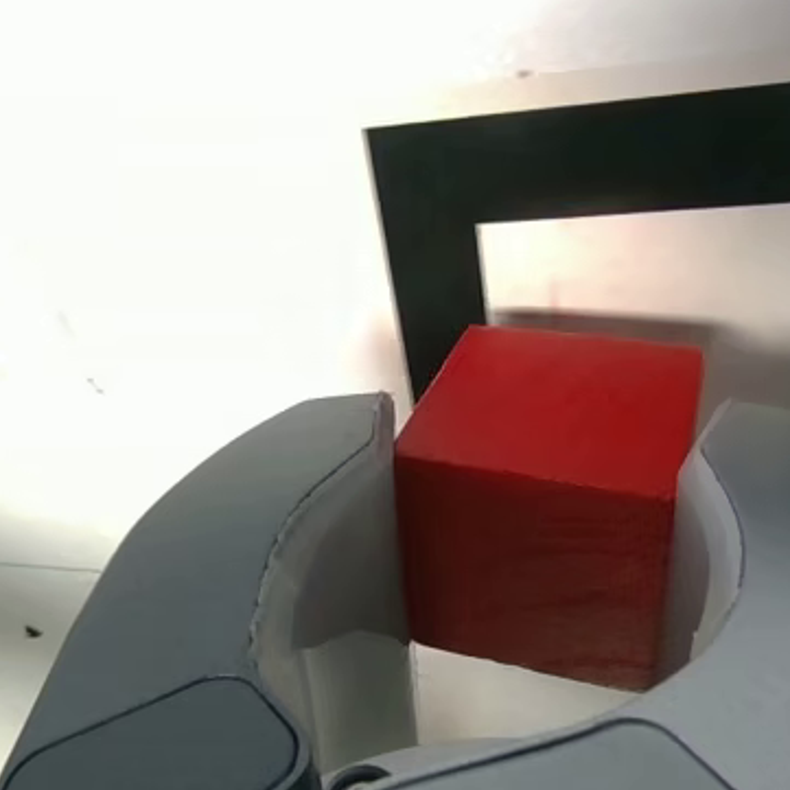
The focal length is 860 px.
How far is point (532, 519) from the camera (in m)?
0.113
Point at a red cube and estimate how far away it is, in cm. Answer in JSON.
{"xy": [545, 443], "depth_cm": 11.6}
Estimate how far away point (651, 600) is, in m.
0.115
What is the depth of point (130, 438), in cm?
20.7
